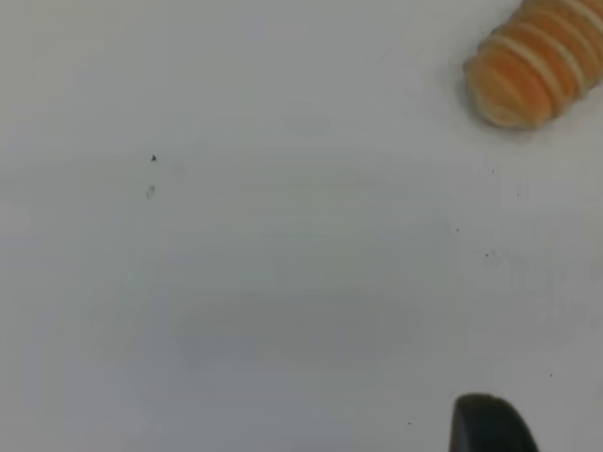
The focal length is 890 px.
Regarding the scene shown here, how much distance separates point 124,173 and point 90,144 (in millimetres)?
29

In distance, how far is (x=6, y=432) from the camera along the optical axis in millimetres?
428

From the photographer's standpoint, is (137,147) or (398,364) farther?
(137,147)

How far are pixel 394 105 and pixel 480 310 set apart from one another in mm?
136

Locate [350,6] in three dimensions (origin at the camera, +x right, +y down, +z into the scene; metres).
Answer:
(0.030, -0.136, 0.561)

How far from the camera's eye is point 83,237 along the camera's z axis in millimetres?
481

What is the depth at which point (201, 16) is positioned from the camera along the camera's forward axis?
557 mm

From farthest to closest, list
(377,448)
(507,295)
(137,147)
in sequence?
1. (137,147)
2. (507,295)
3. (377,448)

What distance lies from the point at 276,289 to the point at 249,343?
33 millimetres

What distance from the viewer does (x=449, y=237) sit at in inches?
18.98

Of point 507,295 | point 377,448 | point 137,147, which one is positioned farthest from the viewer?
point 137,147

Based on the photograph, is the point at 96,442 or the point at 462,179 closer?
the point at 96,442

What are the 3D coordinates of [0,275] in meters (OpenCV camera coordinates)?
(-0.160, 0.026, 0.470)

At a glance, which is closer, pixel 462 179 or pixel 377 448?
pixel 377 448

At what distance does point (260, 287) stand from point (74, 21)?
21.8 centimetres

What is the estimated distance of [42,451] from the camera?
423mm

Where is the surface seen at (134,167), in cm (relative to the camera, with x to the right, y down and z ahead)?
(-9.5, -3.3, 50.3)

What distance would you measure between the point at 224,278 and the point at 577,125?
22.1cm

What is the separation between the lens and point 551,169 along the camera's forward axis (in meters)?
0.50

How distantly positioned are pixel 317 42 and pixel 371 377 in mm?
216

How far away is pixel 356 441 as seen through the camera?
0.43 metres

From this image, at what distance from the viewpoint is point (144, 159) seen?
50.6 cm

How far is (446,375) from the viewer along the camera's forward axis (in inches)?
17.45
